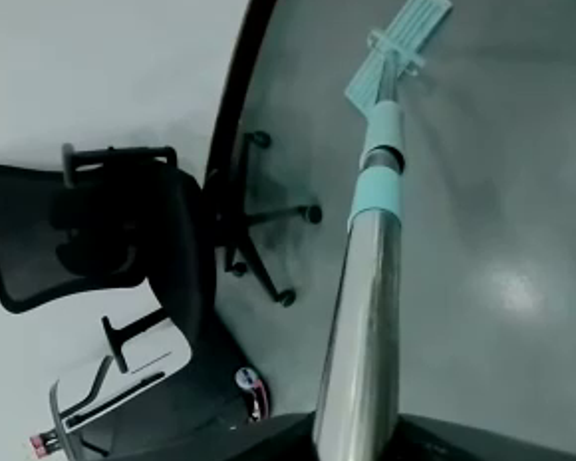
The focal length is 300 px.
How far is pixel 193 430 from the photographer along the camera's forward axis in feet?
4.24

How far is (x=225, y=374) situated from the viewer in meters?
1.53

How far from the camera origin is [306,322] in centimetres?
114.5

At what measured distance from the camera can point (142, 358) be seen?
4.910ft

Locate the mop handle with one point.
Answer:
[354,346]

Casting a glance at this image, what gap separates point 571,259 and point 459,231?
0.854ft

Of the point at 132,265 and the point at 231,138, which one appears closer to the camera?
the point at 132,265

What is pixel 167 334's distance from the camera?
1678mm

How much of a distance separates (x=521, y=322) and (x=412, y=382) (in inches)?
15.85

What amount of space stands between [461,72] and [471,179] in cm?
25.4

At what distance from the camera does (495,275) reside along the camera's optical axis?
57.2 cm

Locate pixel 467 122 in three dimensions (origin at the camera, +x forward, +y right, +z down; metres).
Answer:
(0.587, 0.394, -0.258)

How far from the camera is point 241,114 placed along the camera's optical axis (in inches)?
50.88

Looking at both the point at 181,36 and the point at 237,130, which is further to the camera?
the point at 237,130

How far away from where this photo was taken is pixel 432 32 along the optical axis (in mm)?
617

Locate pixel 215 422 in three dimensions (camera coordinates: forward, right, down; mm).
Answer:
(1361, -404, 947)

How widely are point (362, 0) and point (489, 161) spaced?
1.964 feet

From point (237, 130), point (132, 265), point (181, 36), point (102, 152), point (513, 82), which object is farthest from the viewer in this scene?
point (237, 130)
